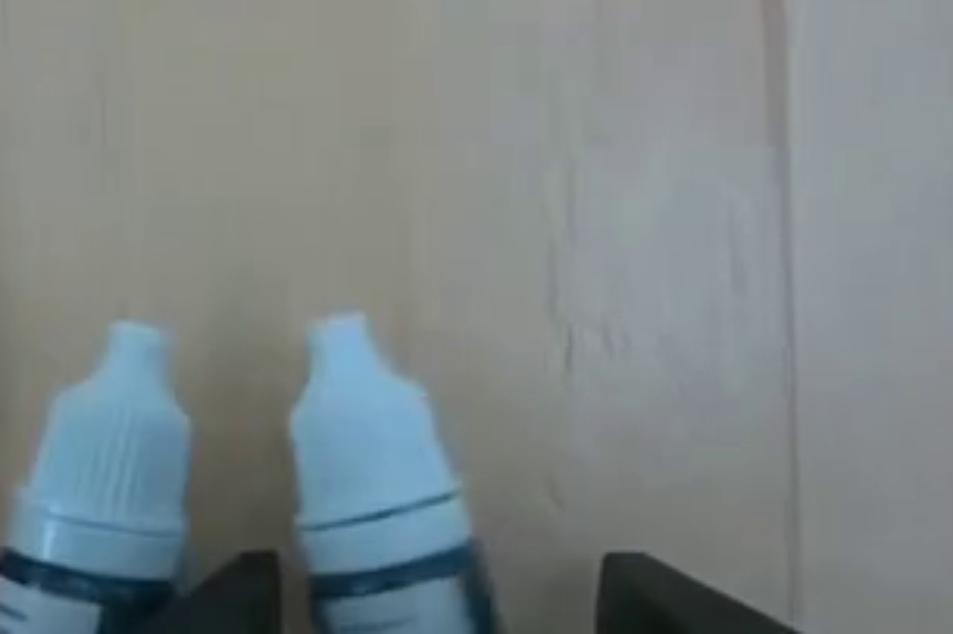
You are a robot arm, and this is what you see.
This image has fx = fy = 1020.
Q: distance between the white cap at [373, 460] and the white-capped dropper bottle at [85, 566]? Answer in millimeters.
Close to 30 mm.
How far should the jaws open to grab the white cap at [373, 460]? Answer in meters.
Approximately 0.014 m.
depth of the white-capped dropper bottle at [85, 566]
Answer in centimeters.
Around 9.8 cm.
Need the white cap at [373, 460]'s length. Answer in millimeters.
21 mm or so.
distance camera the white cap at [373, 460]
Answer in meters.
About 0.098 m from the camera.
